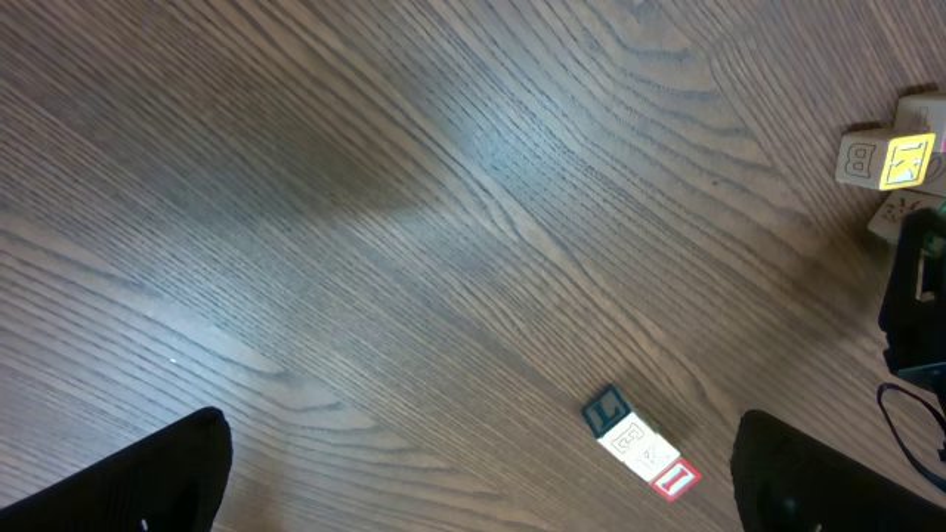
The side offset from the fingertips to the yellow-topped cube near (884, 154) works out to 230 mm to the right.
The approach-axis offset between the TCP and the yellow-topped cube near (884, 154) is 197 mm.
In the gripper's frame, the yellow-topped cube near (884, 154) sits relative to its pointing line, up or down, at 12 mm up.
